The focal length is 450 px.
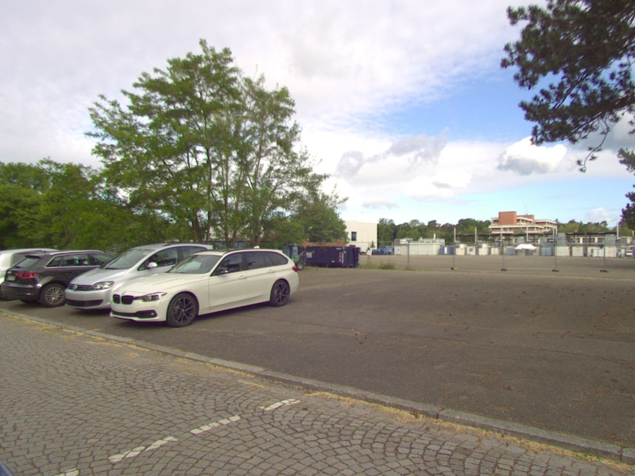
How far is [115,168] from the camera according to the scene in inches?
744

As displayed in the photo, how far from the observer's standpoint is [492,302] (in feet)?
35.6

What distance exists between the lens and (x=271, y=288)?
10.7 metres

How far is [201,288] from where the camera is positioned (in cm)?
914

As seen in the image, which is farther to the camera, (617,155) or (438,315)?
(617,155)

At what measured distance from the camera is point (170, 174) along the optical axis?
66.7 feet

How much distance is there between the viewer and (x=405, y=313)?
9.74 metres

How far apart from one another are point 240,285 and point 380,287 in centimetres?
636

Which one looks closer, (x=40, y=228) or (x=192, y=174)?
(x=192, y=174)

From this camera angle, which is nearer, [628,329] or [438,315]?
[628,329]

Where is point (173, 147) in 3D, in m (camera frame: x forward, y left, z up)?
(20.56, 6.47, 3.98)

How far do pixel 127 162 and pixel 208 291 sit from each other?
31.7 feet

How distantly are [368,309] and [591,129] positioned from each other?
6233mm

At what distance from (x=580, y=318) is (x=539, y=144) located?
11.5 feet

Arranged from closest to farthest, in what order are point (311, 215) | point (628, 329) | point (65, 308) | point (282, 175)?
1. point (628, 329)
2. point (65, 308)
3. point (282, 175)
4. point (311, 215)

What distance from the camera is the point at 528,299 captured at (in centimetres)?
1113

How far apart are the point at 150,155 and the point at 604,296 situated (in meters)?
16.4

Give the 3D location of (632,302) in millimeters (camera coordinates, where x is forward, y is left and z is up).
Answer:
(10155, -7422, -1488)

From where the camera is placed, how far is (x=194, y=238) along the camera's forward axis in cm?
2079

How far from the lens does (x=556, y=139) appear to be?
10585 mm

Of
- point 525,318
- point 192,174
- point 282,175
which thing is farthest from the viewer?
point 282,175

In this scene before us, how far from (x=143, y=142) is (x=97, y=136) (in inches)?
61.9

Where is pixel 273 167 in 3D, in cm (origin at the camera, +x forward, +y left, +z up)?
(2595, 250, 396)
